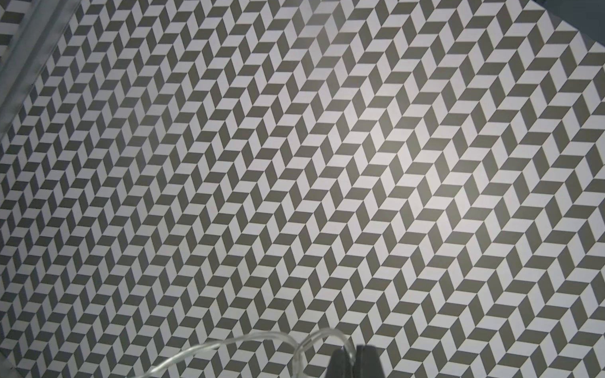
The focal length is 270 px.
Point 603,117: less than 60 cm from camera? Yes
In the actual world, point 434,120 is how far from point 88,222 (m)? 0.553 m
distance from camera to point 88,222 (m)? 0.473 m
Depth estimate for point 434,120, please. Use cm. 34.7 cm
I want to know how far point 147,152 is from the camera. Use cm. 46.0 cm
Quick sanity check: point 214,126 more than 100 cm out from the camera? No
